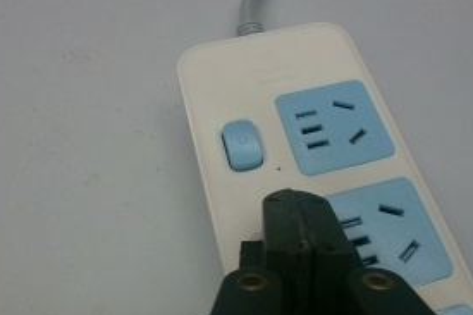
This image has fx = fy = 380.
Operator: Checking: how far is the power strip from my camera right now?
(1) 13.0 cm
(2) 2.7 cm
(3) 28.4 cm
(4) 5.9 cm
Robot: (1)
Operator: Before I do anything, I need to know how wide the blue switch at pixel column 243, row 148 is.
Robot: 1.1 cm
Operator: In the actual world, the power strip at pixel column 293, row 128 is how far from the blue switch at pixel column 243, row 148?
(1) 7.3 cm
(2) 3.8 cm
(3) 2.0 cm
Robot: (3)
